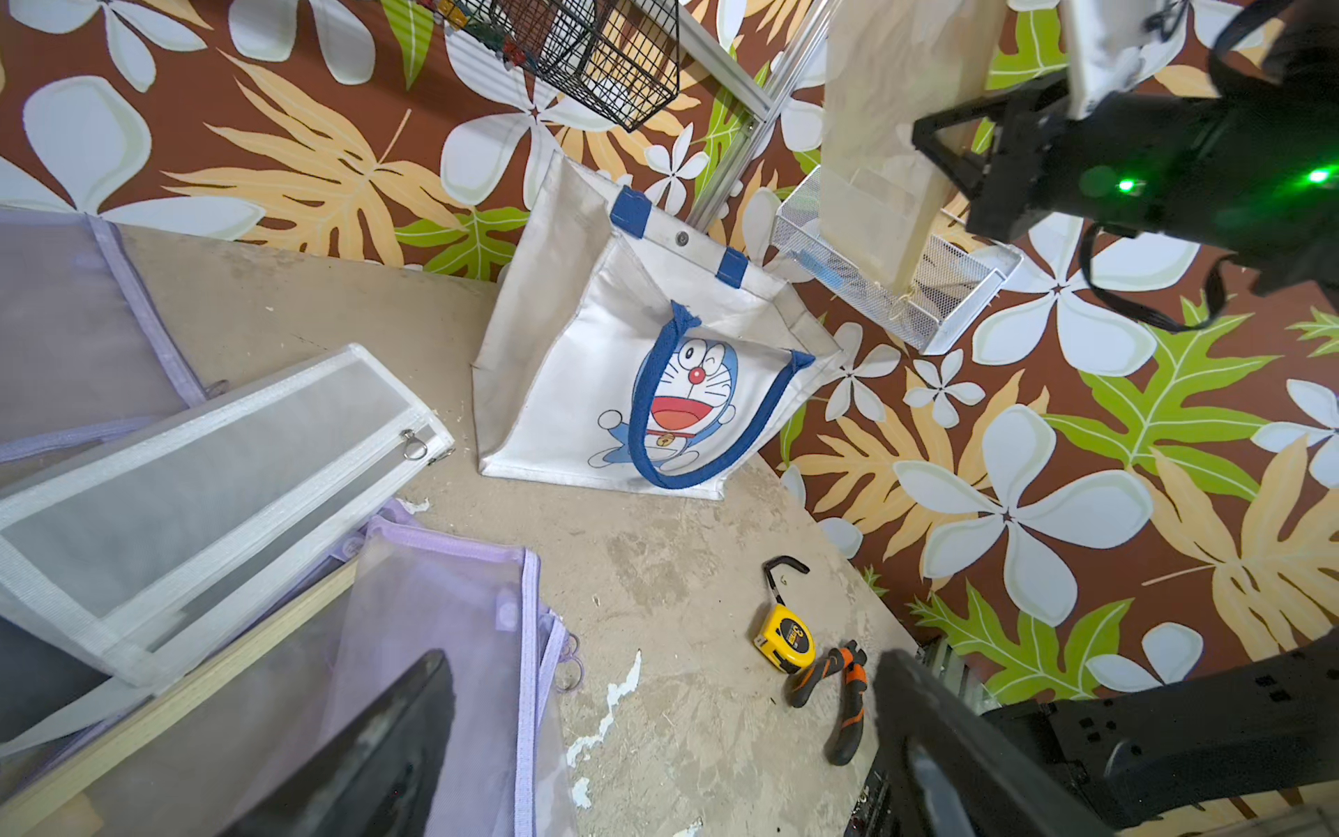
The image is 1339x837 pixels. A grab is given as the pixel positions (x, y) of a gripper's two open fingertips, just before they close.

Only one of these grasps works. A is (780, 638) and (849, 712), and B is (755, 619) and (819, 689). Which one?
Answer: B

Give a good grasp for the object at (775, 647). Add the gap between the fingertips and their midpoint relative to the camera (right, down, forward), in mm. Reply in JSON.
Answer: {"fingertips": [[759, 617], [827, 688]], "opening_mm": 90, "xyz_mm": [130, 229, 481]}

